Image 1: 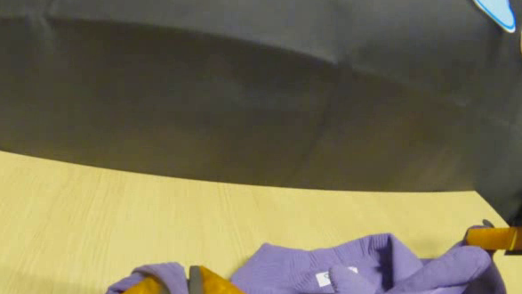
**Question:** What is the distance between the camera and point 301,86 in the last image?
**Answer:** Somewhere near 32.5 centimetres.

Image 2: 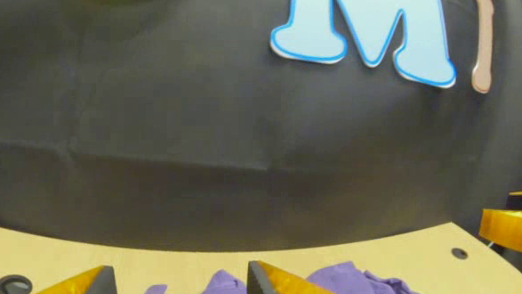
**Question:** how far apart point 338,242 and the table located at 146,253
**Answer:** Estimated: 38.4 centimetres.

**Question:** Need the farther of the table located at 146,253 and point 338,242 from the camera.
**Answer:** That's point 338,242.

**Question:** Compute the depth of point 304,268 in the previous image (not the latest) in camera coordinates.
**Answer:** The camera is 26.0 centimetres from point 304,268 in the previous image (not the latest).

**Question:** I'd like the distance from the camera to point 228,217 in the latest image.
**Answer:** I'd estimate 47.7 centimetres.

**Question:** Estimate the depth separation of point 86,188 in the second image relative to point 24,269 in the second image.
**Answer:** 13.4 centimetres.

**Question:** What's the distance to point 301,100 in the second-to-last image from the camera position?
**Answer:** Roughly 33.3 centimetres from the viewpoint.

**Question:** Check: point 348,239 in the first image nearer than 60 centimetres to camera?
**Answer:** Yes.

